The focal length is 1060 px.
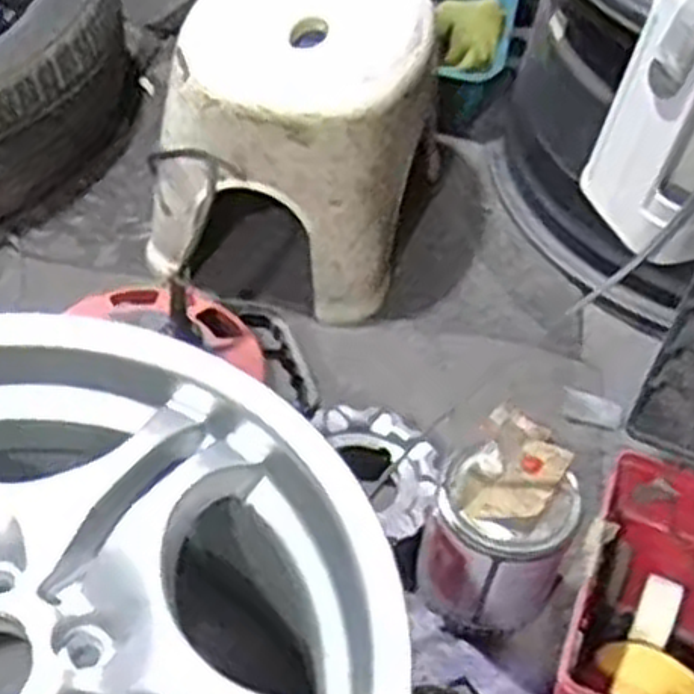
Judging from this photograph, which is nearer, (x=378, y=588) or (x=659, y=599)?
(x=378, y=588)

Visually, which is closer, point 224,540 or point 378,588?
point 378,588

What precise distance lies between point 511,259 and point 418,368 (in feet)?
0.594

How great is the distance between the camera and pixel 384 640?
1.876 ft

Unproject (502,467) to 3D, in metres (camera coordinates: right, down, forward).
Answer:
(0.111, 0.087, 0.765)

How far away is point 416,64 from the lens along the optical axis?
3.043ft

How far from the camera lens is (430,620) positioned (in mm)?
815

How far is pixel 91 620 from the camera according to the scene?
1.941 feet

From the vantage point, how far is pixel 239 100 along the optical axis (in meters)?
0.893

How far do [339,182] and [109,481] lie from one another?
1.216 ft

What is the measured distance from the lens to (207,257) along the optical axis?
104.6 centimetres

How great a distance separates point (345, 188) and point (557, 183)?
257 millimetres

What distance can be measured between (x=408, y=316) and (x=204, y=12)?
33.7 centimetres

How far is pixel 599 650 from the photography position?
0.746m

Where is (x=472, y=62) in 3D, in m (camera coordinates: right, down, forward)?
(0.135, -0.308, 1.160)

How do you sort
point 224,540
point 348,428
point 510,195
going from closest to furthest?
1. point 224,540
2. point 348,428
3. point 510,195

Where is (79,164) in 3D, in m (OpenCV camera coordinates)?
(-0.278, -0.190, 1.098)

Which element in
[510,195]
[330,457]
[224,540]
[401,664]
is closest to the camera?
[401,664]

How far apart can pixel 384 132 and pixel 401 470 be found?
288mm

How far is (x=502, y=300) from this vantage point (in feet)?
3.416

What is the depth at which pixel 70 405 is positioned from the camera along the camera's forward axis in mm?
699

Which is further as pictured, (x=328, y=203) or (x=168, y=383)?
(x=328, y=203)

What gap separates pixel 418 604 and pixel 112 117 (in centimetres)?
62.0
